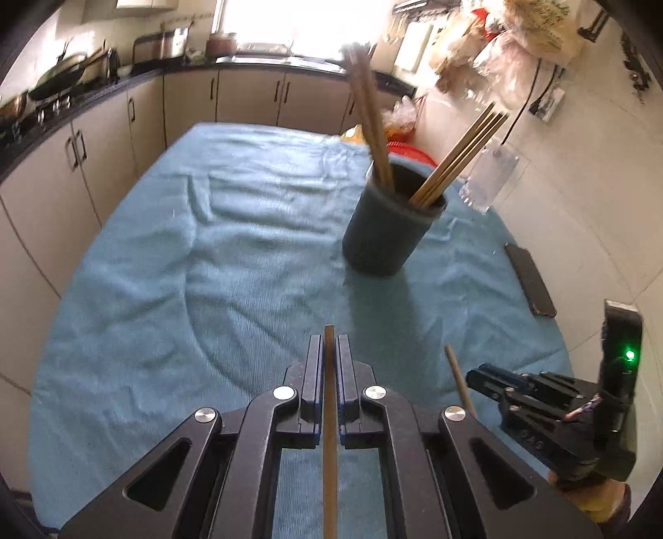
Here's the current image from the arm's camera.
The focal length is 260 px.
Seen from the camera, the spot at x=459, y=88 lies at a depth of 738 millimeters.
The estimated distance from the spot at x=410, y=71 to the spot at x=443, y=99 is 502 millimeters.
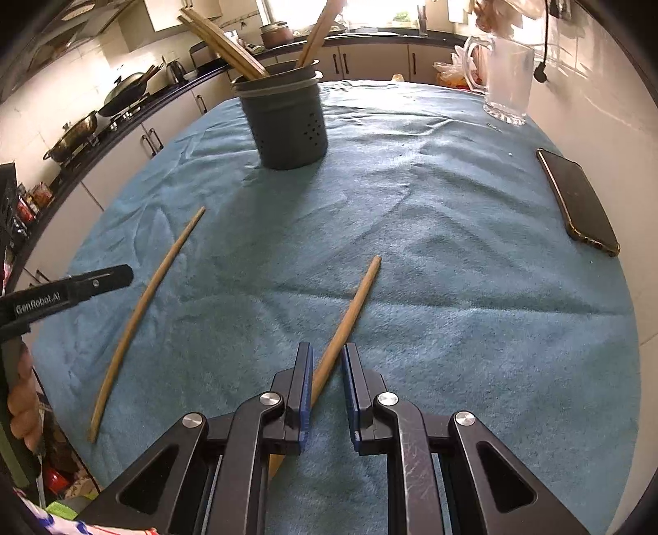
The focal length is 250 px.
Seen from the camera, the spot at x=434, y=371 lies at a depth of 117 millimeters.
The estimated distance from the spot at x=438, y=363 to the spot at x=434, y=371 is 5 millimeters.
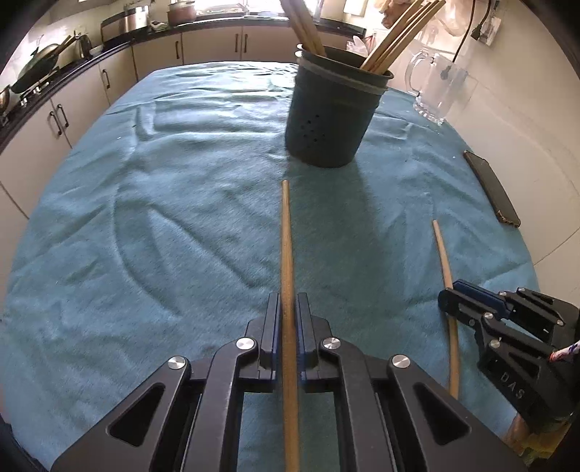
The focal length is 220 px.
Seen from the camera, the spot at x=254, y=69 lies at a depth of 339 millimeters.
The estimated distance from the spot at x=251, y=312 to the spot at x=138, y=357 is 80 millimeters.
